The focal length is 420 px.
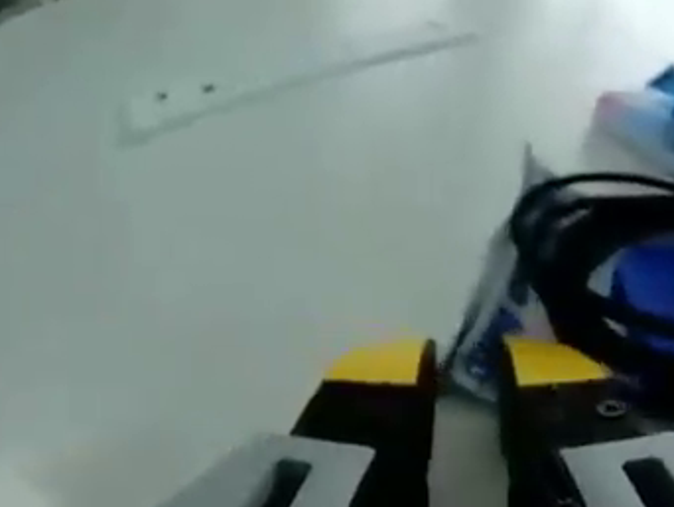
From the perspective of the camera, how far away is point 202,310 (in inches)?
5.71

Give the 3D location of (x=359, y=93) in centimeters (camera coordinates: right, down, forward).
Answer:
(1.1, -9.4, 23.7)

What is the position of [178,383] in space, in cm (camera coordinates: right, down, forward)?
(-5.4, 4.4, 12.7)

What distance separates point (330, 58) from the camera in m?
0.272

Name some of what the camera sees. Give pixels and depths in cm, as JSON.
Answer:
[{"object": "white table", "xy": [207, 235], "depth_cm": 16.8}, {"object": "white power strip", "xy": [286, 73], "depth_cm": 25.8}]

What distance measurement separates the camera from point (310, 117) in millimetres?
222

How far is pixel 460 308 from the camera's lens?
13.9 cm

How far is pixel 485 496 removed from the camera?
0.096 metres

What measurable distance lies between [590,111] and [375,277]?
7.28 inches

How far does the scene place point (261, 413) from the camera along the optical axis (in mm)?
121

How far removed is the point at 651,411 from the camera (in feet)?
0.309

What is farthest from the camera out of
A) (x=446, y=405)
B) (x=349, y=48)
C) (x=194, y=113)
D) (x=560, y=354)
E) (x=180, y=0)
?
(x=180, y=0)

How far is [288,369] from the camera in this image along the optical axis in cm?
13.0

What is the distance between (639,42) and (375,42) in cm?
28.9

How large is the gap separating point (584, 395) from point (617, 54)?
0.357 meters

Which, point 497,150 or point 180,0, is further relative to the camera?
point 180,0

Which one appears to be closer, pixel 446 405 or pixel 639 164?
pixel 446 405

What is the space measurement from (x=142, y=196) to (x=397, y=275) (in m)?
0.125
